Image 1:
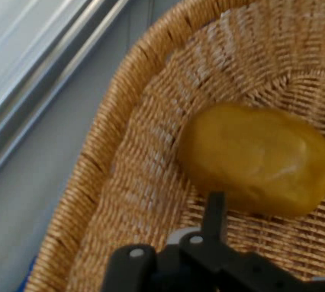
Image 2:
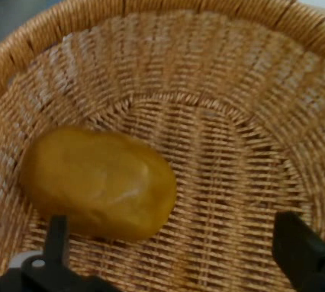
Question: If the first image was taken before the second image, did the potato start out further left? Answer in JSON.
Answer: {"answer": "no"}

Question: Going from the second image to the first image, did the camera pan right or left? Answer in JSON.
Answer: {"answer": "left"}

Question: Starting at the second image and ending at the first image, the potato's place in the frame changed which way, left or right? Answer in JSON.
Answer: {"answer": "right"}

